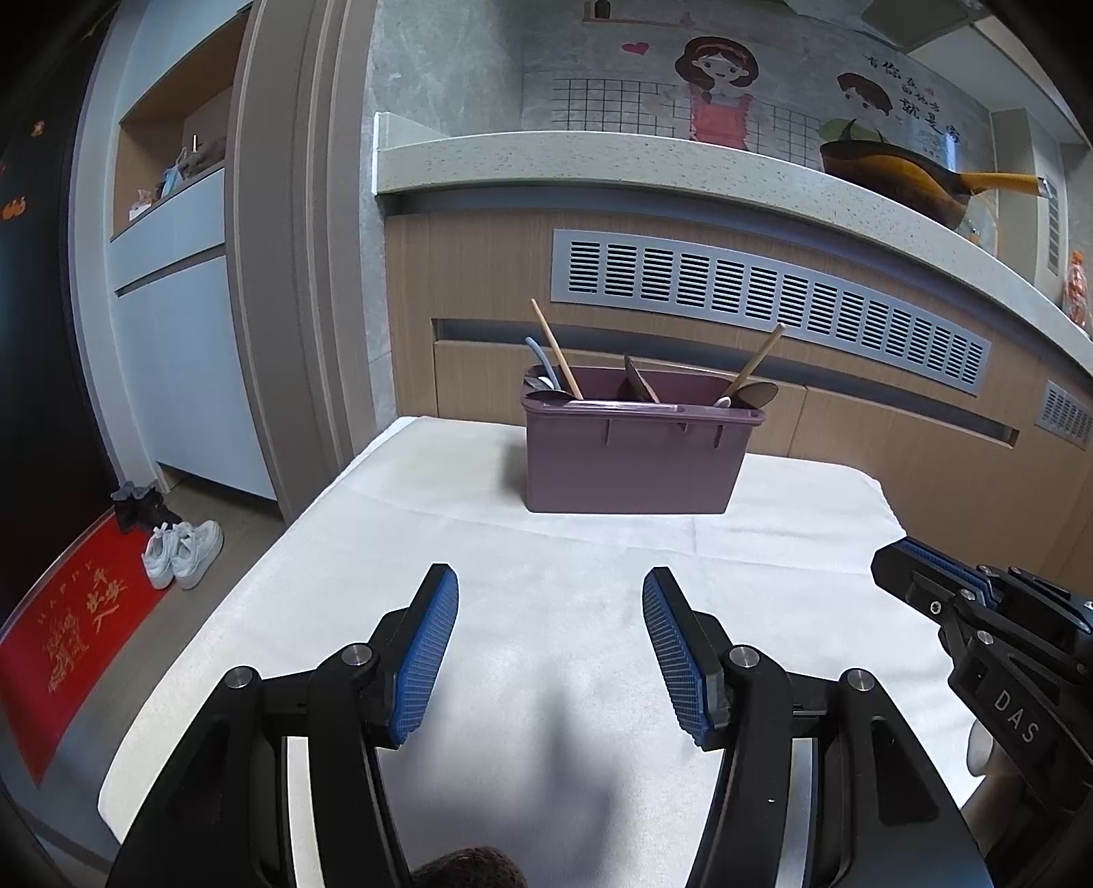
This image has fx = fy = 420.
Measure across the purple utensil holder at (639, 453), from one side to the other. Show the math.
Physical size ≈ 13.4 cm
Opposite edges: (646, 514), (648, 366)
Size in pixels = √((648 − 646)² + (514 − 366)²) = 148 px
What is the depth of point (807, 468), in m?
0.439
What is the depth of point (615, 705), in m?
0.206
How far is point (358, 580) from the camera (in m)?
0.274
